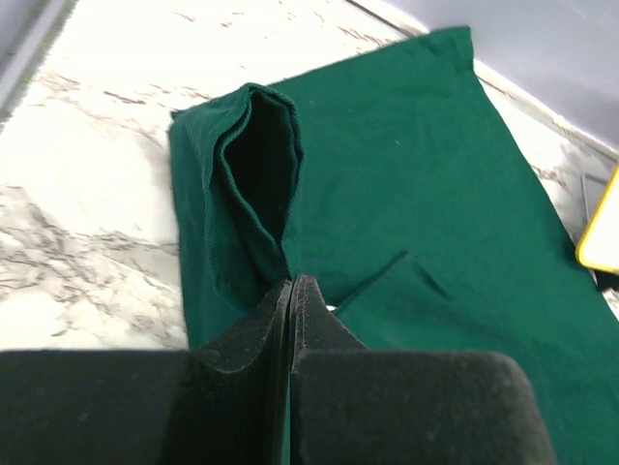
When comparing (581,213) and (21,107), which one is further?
(581,213)

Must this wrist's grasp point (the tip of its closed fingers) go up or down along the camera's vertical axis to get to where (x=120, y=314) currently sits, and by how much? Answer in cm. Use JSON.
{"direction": "down", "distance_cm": 3.7}

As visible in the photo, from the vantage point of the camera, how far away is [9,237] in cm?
25.8

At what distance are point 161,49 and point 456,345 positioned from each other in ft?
1.26

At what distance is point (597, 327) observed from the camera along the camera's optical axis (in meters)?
0.46

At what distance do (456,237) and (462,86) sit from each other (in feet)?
0.63

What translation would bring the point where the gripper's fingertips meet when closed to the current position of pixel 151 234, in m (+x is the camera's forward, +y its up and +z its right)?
(0.143, 0.021, -0.118)

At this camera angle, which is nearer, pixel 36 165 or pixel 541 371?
pixel 36 165

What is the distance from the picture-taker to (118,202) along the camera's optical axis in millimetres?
288

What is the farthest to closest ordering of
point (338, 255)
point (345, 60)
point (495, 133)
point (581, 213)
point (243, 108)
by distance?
point (581, 213) > point (495, 133) > point (345, 60) > point (338, 255) > point (243, 108)

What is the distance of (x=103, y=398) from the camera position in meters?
0.03

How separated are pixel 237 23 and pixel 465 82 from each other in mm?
279

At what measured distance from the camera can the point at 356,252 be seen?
14.05 inches

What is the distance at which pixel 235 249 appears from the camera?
0.16 meters

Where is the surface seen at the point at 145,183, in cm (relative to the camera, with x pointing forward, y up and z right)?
(29.9, 4.3, -13.3)

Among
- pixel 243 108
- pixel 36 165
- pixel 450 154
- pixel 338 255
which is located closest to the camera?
pixel 243 108

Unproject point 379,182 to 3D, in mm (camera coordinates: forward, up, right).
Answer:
(384, 56, 67)

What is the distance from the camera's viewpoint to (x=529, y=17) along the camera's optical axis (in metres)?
0.43

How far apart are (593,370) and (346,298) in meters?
0.33

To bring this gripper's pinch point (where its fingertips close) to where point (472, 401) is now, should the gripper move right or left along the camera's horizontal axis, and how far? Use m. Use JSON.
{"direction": "right", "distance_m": 0.020}

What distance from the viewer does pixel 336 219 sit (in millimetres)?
356

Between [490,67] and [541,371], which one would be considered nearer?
[541,371]

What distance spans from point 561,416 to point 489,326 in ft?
0.43

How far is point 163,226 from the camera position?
11.69 inches

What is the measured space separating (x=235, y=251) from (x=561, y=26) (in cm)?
48.2

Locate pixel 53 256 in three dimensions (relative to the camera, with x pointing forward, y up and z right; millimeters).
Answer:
(265, -13, -183)

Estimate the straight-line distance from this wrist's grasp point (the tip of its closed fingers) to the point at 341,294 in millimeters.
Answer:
198
